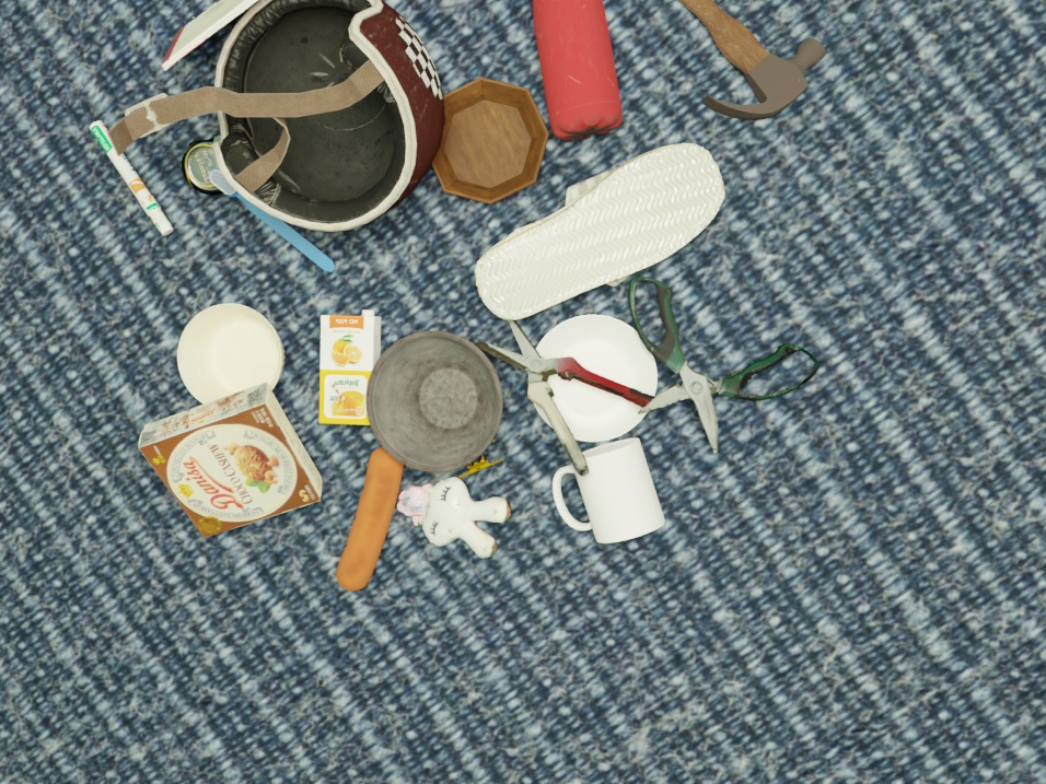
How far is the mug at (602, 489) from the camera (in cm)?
105.1
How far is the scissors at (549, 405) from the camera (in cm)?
102.7
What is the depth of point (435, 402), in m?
1.023
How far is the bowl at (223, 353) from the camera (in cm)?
109.0
